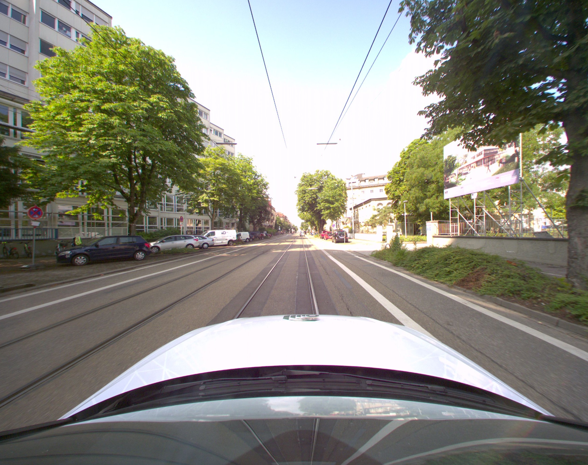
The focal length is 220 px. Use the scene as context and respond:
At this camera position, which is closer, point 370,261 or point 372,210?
point 370,261

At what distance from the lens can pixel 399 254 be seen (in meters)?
10.7

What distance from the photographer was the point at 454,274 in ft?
21.5

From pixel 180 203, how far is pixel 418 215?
40.0 meters

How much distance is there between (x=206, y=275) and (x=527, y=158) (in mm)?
9309

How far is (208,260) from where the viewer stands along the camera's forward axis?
12415mm

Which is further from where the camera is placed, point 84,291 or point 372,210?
point 372,210

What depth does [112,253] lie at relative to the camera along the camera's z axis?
41.2 feet

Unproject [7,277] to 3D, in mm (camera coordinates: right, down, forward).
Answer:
(-8469, 1319, 6419)

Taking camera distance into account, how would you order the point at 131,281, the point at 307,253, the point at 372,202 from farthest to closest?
the point at 372,202 → the point at 307,253 → the point at 131,281

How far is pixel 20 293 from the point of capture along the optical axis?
6.25m

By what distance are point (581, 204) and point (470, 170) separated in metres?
4.70

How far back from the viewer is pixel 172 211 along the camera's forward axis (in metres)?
36.7

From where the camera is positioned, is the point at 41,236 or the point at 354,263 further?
the point at 41,236

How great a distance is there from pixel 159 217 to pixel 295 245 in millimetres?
23094

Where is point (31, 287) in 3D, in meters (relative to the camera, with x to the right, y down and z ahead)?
(-8.07, 1.69, 6.66)

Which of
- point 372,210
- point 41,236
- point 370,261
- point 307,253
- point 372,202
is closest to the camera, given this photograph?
point 370,261

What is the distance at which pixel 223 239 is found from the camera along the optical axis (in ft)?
87.2

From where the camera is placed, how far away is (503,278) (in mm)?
5639

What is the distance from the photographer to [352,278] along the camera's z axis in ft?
23.2

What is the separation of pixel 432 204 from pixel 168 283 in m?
26.4

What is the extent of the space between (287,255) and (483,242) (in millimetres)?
10323

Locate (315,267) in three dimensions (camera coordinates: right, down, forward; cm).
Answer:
(72, 149, 910)
